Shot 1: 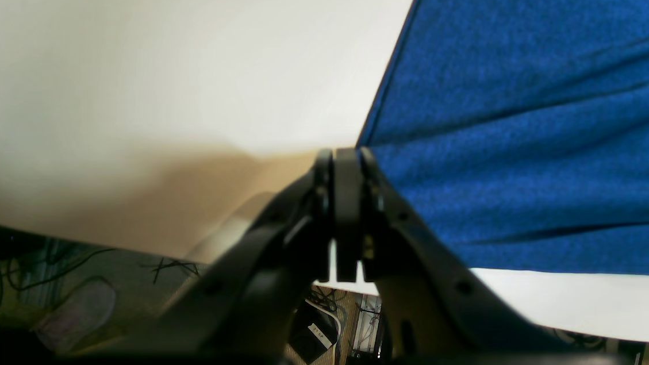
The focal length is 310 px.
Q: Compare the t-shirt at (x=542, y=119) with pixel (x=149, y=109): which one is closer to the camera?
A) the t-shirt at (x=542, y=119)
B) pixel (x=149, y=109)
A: B
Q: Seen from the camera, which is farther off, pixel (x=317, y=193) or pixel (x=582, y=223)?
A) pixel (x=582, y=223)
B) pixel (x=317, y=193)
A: A
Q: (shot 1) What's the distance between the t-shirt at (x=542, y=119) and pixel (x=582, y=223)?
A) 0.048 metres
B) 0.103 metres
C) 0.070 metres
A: C
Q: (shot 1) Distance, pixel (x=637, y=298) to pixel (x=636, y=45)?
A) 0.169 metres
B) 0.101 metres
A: A
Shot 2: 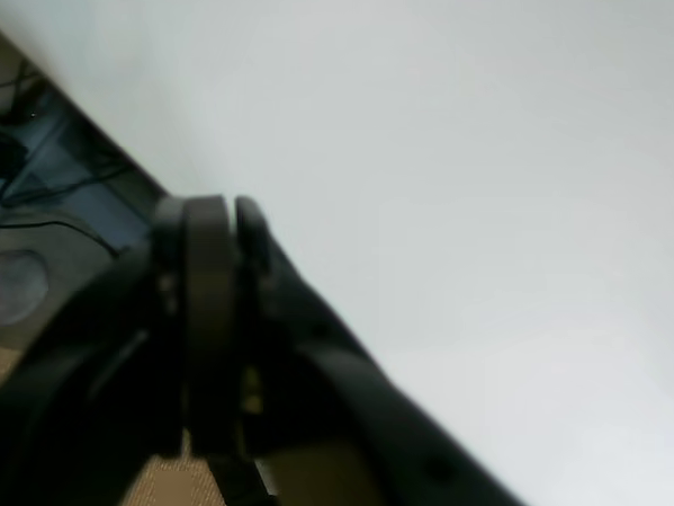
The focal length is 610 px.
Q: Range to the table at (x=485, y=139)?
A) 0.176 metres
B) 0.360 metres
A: A
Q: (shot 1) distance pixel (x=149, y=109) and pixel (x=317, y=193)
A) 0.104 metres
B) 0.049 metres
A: A
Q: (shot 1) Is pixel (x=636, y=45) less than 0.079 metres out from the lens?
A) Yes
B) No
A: B
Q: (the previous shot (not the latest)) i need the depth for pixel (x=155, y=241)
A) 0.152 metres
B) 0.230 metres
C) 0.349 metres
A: A
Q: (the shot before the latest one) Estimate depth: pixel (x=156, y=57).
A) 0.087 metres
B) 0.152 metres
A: B
